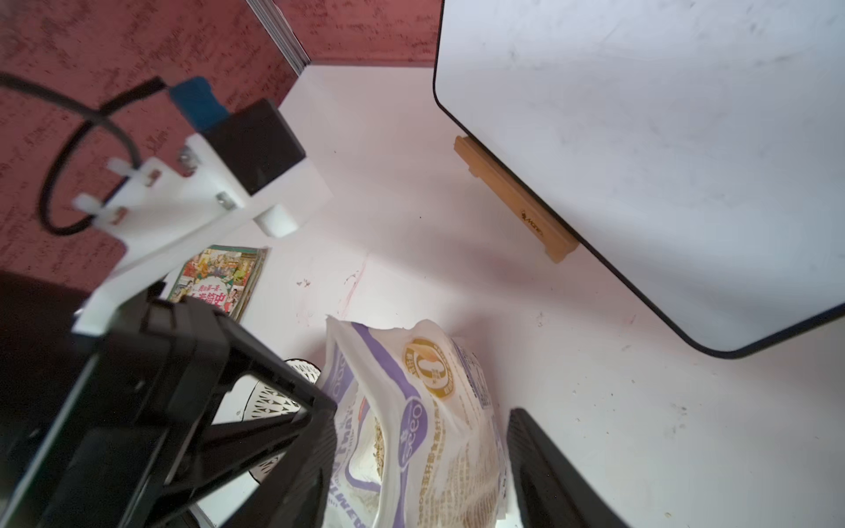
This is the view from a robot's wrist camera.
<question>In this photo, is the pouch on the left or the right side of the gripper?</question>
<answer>Right.</answer>
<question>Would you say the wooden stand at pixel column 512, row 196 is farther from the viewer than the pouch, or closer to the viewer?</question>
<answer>Farther.</answer>
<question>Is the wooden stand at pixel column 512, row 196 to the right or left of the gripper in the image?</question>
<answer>Right.</answer>
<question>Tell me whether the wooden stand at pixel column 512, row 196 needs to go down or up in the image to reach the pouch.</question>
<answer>Down.</answer>
